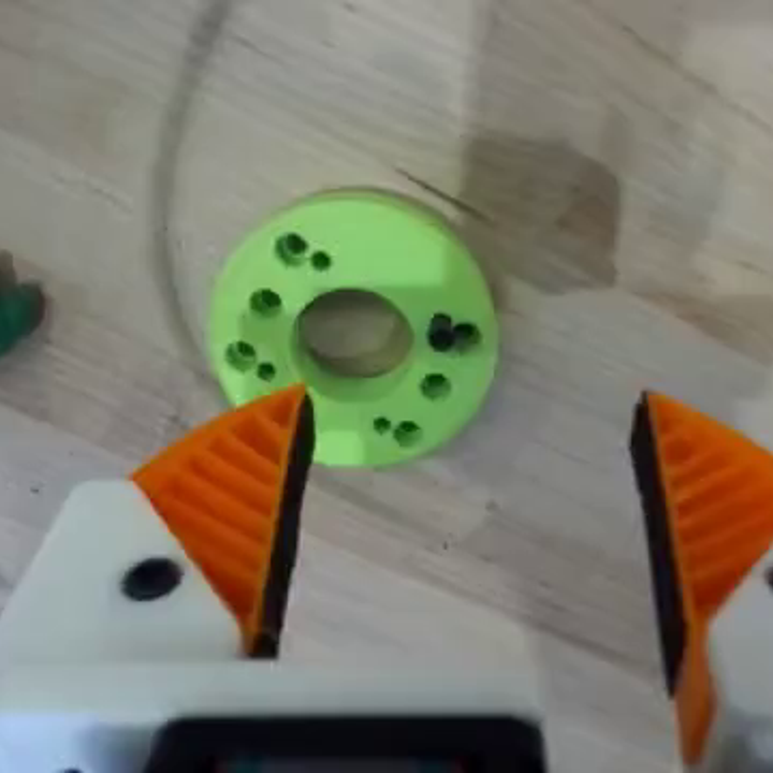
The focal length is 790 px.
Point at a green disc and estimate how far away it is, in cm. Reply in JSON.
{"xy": [353, 239], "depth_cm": 22.7}
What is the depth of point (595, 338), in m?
0.262
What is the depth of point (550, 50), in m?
0.225
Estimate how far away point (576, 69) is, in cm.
22.7
